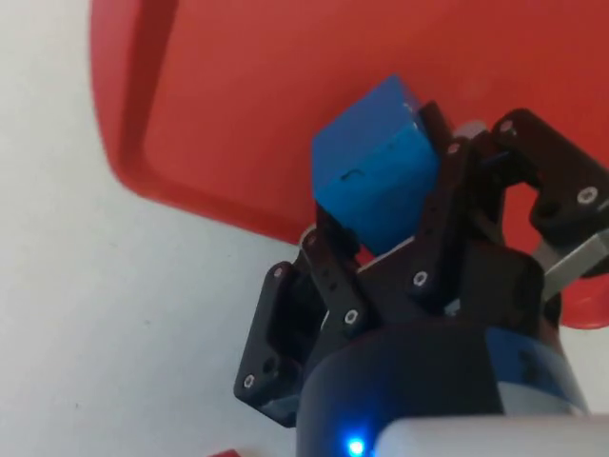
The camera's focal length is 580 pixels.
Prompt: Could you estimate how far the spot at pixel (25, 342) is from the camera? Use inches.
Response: 16.8 inches

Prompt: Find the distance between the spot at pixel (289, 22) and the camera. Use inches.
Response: 11.6 inches

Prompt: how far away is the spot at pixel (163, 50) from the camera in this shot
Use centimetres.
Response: 29.8 centimetres

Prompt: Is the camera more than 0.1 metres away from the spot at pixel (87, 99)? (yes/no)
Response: Yes

